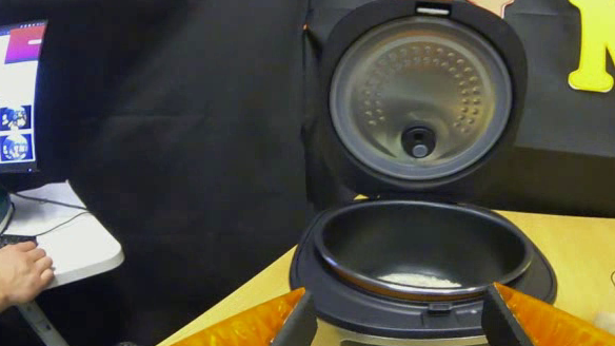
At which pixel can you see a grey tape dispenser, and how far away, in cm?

This photo doesn't show any grey tape dispenser.

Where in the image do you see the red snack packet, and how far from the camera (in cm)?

I can't answer that: there isn't a red snack packet in the photo.

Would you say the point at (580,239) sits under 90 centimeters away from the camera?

Yes

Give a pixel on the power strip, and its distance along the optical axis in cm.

I'd need a view that shows the power strip, and this one doesn't.

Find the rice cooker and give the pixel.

(407,341)

